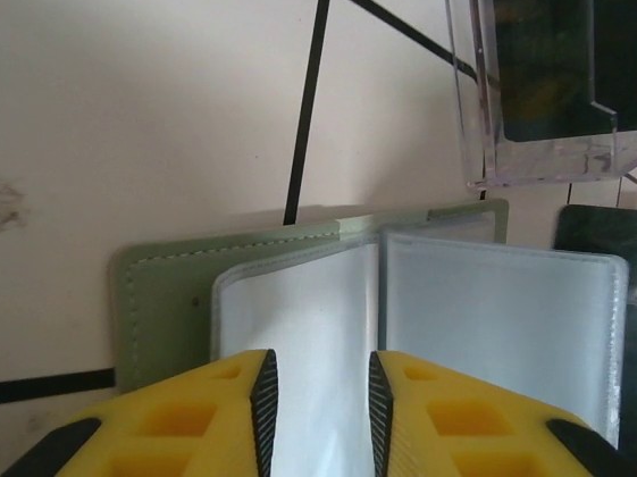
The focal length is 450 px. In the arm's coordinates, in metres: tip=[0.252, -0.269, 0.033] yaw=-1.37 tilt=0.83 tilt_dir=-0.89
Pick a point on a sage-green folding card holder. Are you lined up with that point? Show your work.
Sage-green folding card holder: pixel (161, 281)
Spot straight below the gripper: (265, 342)
Gap right in the picture ~ -0.023 m
Gap up in the picture ~ 0.019 m
Picture right, in the arm's axes = (cos(yaw), sin(yaw)) = (cos(-1.37), sin(-1.37)) = (0.199, -0.980)
Picture up, in the arm's axes = (-sin(yaw), cos(yaw)) = (0.980, 0.199)
Move = gap right * picture right + gap up * picture up = -0.023 * (0.199, -0.980) + 0.019 * (0.980, 0.199) = (0.014, 0.026) m
Goal = tip + move = (0.252, -0.269) + (0.014, 0.026) = (0.266, -0.243) m
Length of the move = sqrt(0.014**2 + 0.026**2) = 0.030 m
Lined up (within 0.02 m)? 0.030 >= 0.02, so no
